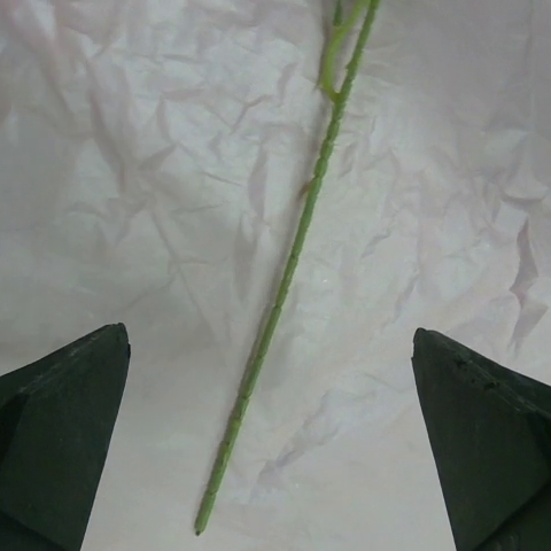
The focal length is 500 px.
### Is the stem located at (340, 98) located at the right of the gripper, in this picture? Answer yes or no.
Yes

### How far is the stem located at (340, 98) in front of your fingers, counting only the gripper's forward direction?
13.7 cm in the pointing direction.

